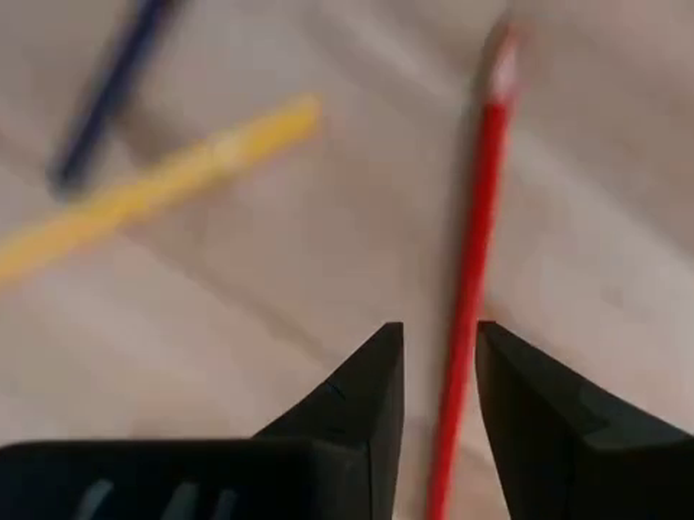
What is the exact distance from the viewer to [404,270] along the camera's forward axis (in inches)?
5.54

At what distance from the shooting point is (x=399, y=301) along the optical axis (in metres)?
0.144

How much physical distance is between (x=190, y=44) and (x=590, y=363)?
0.149 meters

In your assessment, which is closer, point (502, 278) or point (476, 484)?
point (502, 278)

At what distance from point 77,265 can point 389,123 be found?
0.111m

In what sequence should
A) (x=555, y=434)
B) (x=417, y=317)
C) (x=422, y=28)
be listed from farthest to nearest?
(x=417, y=317)
(x=422, y=28)
(x=555, y=434)

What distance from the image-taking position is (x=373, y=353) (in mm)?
86

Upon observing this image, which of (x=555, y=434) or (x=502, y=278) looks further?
(x=502, y=278)

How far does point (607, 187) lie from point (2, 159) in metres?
0.179

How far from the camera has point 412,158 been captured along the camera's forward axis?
0.129 m

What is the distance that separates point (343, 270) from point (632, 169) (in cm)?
8.7

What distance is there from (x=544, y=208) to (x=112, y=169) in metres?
0.128

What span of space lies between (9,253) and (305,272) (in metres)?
0.099

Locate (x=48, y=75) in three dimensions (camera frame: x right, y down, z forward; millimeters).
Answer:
(-84, -52, 142)

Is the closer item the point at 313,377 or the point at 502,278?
the point at 502,278

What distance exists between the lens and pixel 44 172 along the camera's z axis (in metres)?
0.152

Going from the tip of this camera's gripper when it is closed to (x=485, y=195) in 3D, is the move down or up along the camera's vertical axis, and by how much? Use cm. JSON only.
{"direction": "up", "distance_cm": 3.7}

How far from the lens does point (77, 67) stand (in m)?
0.139

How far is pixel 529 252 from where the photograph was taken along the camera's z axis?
0.131 m

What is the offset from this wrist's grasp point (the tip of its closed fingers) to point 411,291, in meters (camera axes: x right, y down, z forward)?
(-0.003, -0.009, 0.035)

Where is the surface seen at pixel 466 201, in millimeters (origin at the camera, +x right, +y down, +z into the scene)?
(34, -17, 130)

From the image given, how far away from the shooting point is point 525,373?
75 millimetres

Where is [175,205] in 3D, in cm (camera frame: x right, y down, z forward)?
(-5.1, -1.6, 14.8)

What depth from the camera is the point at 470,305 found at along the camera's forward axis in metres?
0.139

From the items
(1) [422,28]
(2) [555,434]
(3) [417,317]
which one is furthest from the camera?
(3) [417,317]

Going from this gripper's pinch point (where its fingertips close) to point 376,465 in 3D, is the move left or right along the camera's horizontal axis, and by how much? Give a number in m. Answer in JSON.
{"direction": "left", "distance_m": 0.019}

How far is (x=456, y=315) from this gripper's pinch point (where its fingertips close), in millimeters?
37
